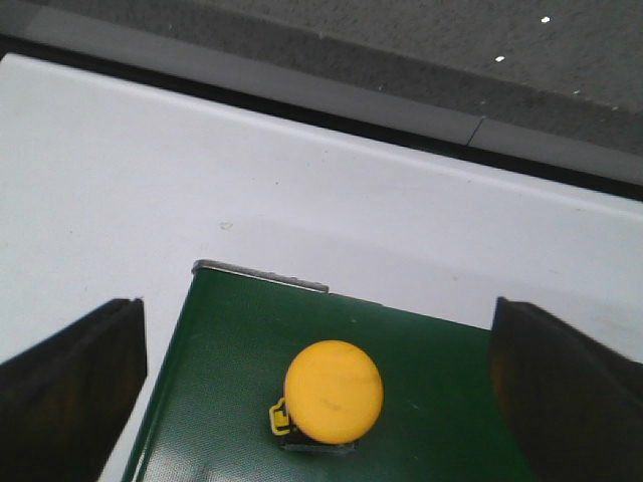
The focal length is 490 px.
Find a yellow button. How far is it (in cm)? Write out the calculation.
Location: (334, 392)
Opposite edges: (333, 340), (333, 443)
Span in the image = 443 - 340 = 103 px
True span: about 4.1 cm
Depth = focal length * true span / span in the image = 490 * 4.1 / 103 = 19.5 cm
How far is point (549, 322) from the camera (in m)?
0.087
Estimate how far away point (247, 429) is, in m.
0.245
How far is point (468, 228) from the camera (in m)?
0.402
